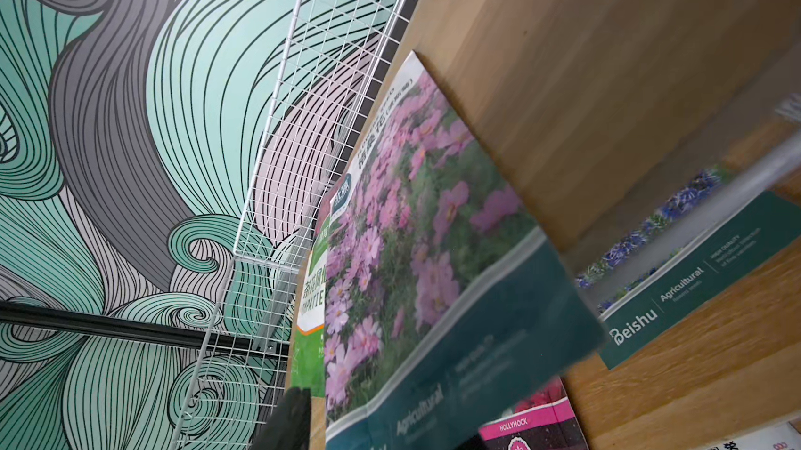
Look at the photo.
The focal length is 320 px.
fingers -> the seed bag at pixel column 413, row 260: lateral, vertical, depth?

0.7 in to the right / 1.1 in up / 1.1 in forward

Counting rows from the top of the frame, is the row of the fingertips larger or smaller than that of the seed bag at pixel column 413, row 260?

larger

